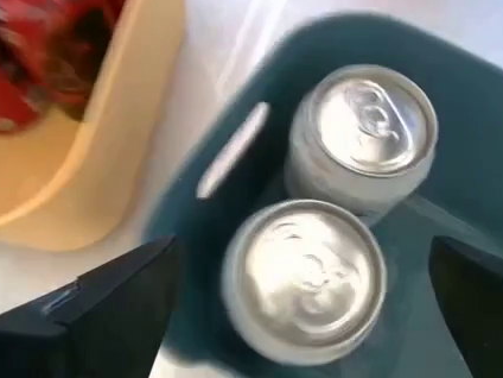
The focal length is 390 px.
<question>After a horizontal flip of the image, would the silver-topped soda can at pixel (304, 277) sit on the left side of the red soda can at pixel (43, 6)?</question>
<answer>yes</answer>
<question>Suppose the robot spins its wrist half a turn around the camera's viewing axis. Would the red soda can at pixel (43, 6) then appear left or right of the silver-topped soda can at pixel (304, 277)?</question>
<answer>right</answer>
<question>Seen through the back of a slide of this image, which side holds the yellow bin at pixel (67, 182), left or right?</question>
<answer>right</answer>
